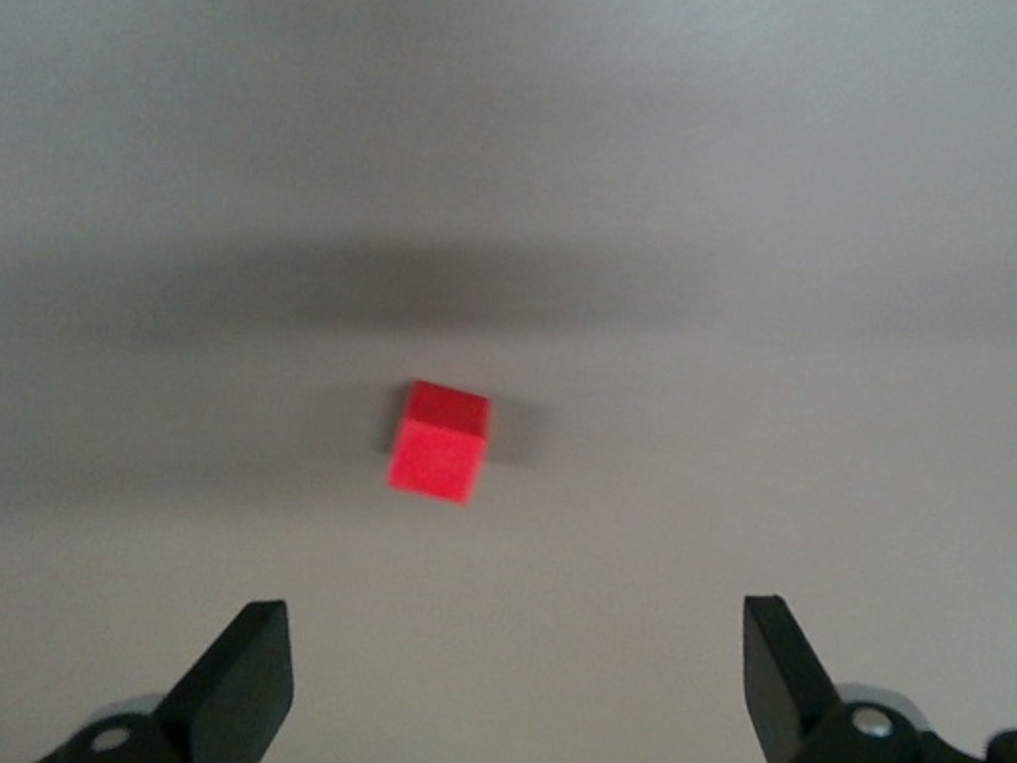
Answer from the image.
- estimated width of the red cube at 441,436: 0.036 meters
